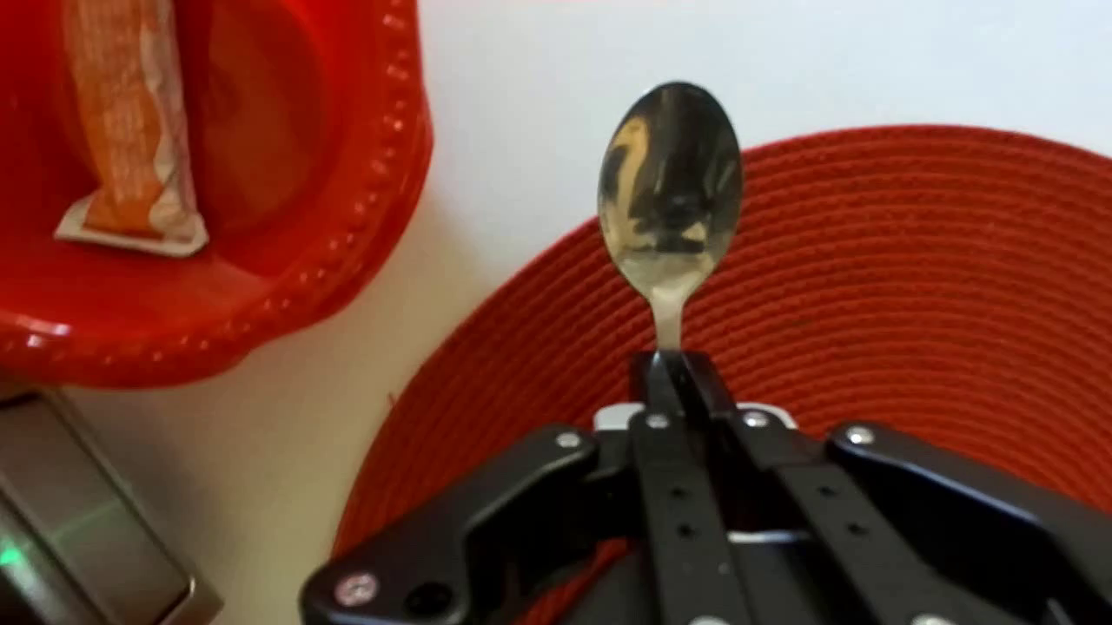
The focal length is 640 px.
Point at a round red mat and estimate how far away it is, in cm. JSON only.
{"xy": [886, 313], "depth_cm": 19.7}
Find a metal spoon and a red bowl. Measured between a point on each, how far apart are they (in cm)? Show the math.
Metal spoon: pixel (671, 187), depth ≈ 15.6 cm
Red bowl: pixel (369, 200), depth ≈ 14.4 cm
Difference in the image plane ≈ 7.0 cm
Depth difference = 15.6 - 14.4 = 1.2 cm
Total distance = √(difference in the image plane² + depth difference²) = √(7.0² + 1.2²) = 7.1 cm
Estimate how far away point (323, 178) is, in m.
0.184
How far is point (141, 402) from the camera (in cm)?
19.7
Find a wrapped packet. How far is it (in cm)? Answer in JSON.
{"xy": [129, 129], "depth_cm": 17.2}
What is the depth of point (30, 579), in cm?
13.1
